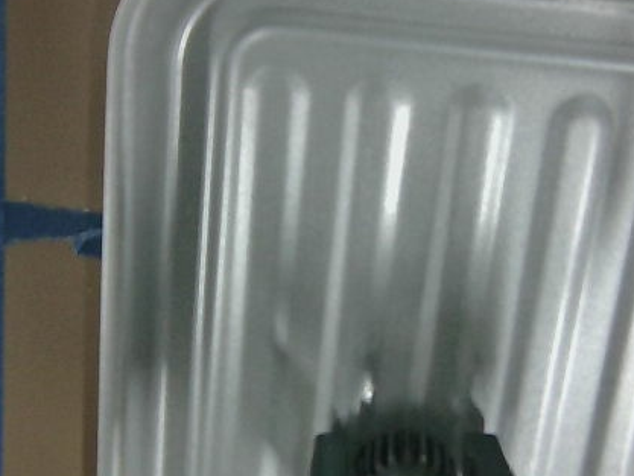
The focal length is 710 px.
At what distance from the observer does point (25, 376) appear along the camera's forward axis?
0.536ft

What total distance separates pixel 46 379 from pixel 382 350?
76 millimetres

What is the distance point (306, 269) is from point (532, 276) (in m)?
0.048

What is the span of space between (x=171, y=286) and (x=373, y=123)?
5.5 cm

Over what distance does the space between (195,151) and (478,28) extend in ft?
0.201

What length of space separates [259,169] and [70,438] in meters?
0.078

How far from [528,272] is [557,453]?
0.043 meters

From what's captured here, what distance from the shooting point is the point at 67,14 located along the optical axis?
143 millimetres

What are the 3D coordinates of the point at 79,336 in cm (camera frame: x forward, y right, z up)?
(16.0, -5.2, -2.2)

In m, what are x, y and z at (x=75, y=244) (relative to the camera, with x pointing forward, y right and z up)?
(0.154, -0.052, -0.001)

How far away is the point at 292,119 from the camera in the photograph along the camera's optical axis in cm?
14.3

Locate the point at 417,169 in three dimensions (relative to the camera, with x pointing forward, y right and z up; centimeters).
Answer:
(14.3, 2.0, 1.4)

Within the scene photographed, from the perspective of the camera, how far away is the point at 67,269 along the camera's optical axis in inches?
6.14

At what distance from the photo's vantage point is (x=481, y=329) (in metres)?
0.150

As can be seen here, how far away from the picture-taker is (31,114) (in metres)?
0.148

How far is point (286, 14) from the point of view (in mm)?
138

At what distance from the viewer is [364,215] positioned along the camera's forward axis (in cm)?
14.6

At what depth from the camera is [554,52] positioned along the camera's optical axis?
135 millimetres
